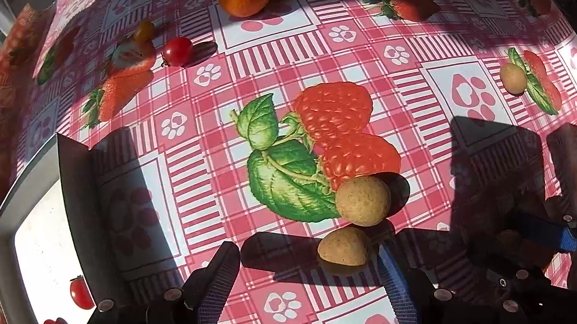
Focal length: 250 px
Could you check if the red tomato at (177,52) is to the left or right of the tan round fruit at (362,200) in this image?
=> Left.
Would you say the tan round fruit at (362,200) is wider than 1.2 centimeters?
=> Yes.
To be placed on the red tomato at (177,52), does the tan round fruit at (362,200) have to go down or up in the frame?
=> Up.
